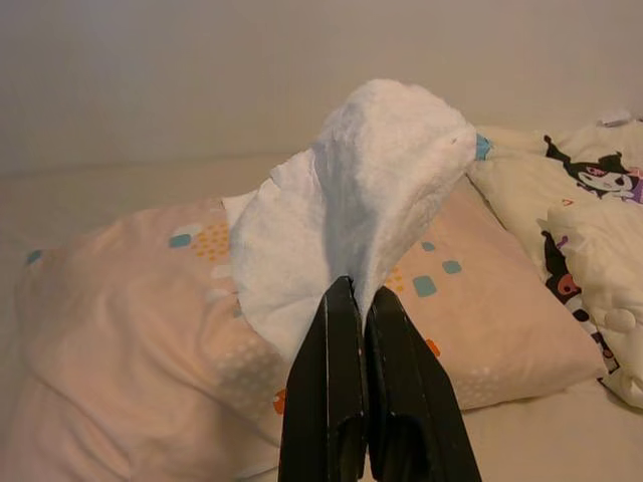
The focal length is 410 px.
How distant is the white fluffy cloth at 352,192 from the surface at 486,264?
roughly 40.2 cm
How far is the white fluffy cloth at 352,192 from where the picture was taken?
Maybe 11.8 cm.
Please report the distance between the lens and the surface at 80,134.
The surface at 80,134 sits about 89.8 cm away.
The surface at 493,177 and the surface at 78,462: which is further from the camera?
The surface at 493,177 is the farther one.
